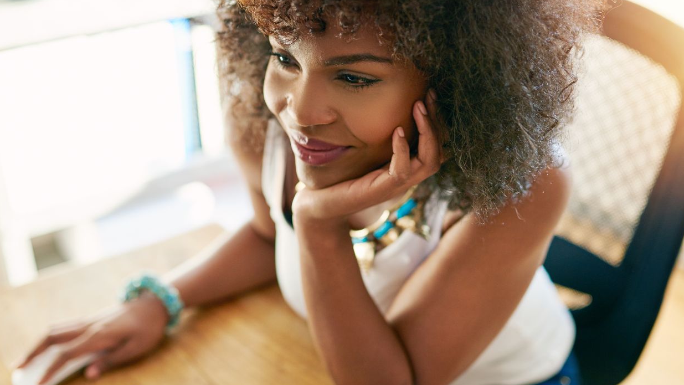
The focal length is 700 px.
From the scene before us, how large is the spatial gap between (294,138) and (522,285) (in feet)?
1.20

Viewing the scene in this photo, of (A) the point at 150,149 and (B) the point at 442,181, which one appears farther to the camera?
(A) the point at 150,149

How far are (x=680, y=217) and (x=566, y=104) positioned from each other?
27cm

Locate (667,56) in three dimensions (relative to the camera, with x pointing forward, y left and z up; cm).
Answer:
(97, -43, 18)

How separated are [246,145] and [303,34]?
417 millimetres

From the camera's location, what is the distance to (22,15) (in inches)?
72.7

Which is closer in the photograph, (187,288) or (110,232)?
(187,288)

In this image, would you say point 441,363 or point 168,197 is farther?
point 168,197

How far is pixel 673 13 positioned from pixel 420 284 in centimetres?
178

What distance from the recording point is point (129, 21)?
202cm

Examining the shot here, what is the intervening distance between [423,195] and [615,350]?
0.41 metres

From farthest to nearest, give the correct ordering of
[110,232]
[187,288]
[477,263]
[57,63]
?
[110,232] > [57,63] > [187,288] > [477,263]

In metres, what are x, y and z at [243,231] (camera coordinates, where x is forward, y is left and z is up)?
(1.23, 0.17, -0.07)

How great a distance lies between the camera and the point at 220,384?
3.05ft

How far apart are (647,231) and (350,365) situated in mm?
475

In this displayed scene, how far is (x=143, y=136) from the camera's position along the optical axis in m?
2.26

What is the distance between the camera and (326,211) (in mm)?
889

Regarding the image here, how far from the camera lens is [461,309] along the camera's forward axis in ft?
3.00

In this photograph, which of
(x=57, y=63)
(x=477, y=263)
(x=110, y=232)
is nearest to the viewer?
(x=477, y=263)

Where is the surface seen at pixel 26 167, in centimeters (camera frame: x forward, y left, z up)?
(207, 95, 8)

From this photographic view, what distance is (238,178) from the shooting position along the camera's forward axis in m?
2.93

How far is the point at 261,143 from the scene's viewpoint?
45.0 inches

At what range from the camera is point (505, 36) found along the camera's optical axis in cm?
74
